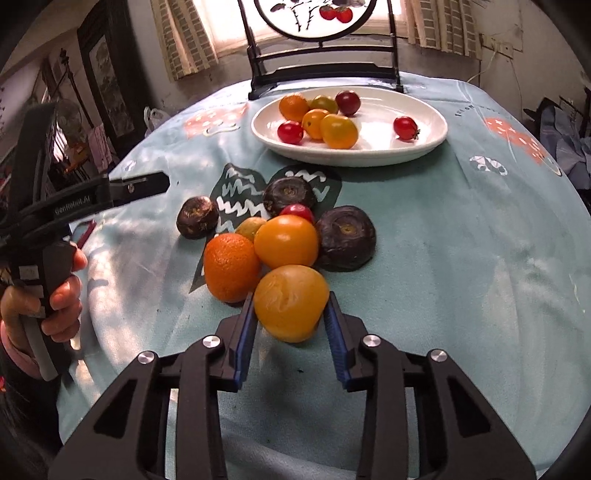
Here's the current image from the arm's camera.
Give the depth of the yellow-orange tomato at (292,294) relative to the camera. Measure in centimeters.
10 cm

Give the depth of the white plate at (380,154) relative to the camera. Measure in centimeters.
17 cm

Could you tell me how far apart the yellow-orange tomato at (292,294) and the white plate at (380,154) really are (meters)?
0.14 m

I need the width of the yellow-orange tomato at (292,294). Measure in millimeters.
32 mm

